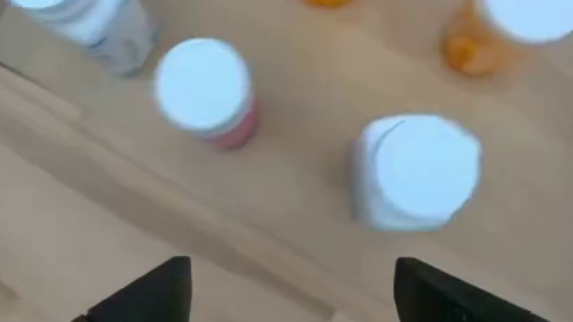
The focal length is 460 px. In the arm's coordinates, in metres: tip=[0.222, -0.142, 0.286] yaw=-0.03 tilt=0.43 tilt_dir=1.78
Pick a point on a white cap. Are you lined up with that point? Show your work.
White cap: at (204, 85)
Where the gripper would land: (302, 243)
Error right in the picture ≈ -0.039 m
Error up in the picture ≈ 0.067 m
Picture right, in the arm's axes = (cos(yaw), sin(yaw)) = (cos(-0.03), sin(-0.03)) = (1.000, -0.030)
Picture up, in the arm's axes = (-sin(yaw), cos(yaw)) = (0.030, 1.000)
Move = error right × picture right + error up × picture up = -0.039 × (1.000, -0.030) + 0.067 × (0.030, 1.000) = (-0.037, 0.068) m
Goal = tip + move = (0.222, -0.142) + (-0.037, 0.068) = (0.185, -0.074) m
Length of the move = √((-0.037)² + 0.068²) = 0.077 m
Lined up (within 0.02 m)? 0.077 ≥ 0.02, so no
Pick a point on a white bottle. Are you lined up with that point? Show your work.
White bottle: at (416, 165)
Where the gripper would land: (302, 243)
Error right in the picture ≈ 0.044 m
Error up in the picture ≈ 0.034 m
Picture right, in the arm's axes = (cos(yaw), sin(yaw)) = (cos(-0.03), sin(-0.03)) = (1.000, -0.030)
Picture up, in the arm's axes = (-sin(yaw), cos(yaw)) = (0.030, 1.000)
Move = error right × picture right + error up × picture up = 0.044 × (1.000, -0.030) + 0.034 × (0.030, 1.000) = (0.045, 0.033) m
Goal = tip + move = (0.222, -0.142) + (0.045, 0.033) = (0.267, -0.109) m
Length of the move = √(0.045² + 0.033²) = 0.056 m
Lined up (within 0.02 m)? 0.056 ≥ 0.02, so no
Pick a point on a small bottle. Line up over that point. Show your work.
Small bottle: at (531, 3)
Where the gripper would land: (302, 243)
Error right in the picture ≈ 0.093 m
Error up in the picture ≈ 0.101 m
Picture right, in the arm's axes = (cos(yaw), sin(yaw)) = (cos(-0.03), sin(-0.03)) = (1.000, -0.030)
Picture up, in the arm's axes = (-sin(yaw), cos(yaw)) = (0.030, 1.000)
Move = error right × picture right + error up × picture up = 0.093 × (1.000, -0.030) + 0.101 × (0.030, 1.000) = (0.096, 0.098) m
Goal = tip + move = (0.222, -0.142) + (0.096, 0.098) = (0.318, -0.044) m
Length of the move = √(0.096² + 0.098²) = 0.137 m
Lined up to begin with (within 0.02 m)? 0.137 ≥ 0.02, so no
